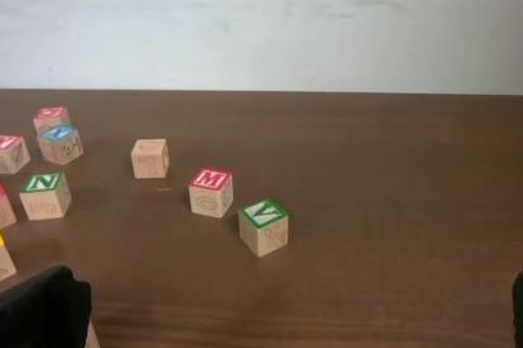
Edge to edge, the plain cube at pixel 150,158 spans 36 millimetres.
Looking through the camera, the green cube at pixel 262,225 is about 322 millimetres away.
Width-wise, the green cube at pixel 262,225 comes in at 43 millimetres.
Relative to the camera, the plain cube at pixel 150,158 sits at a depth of 414 millimetres.
